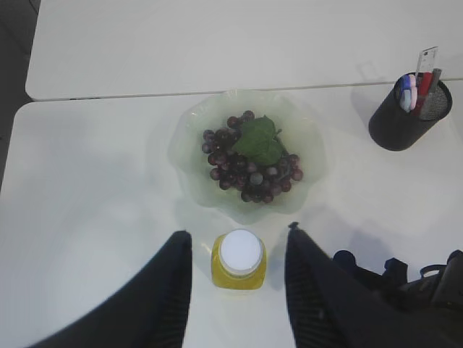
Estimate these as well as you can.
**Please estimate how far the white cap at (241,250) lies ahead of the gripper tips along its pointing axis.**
~174 mm

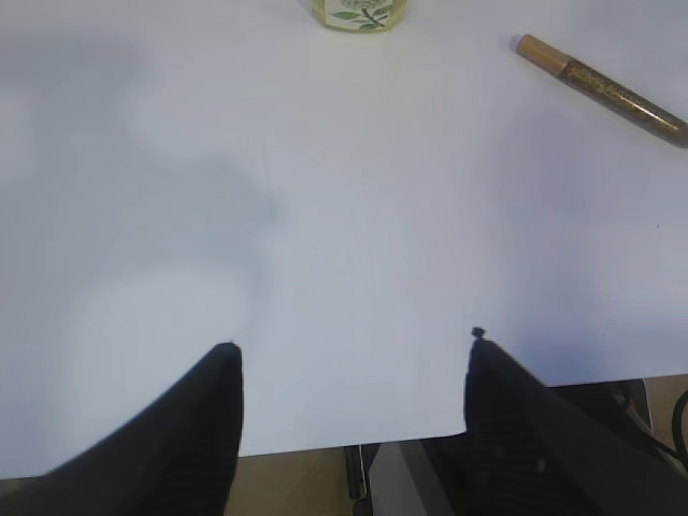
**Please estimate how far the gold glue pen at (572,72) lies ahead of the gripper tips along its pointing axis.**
~257 mm

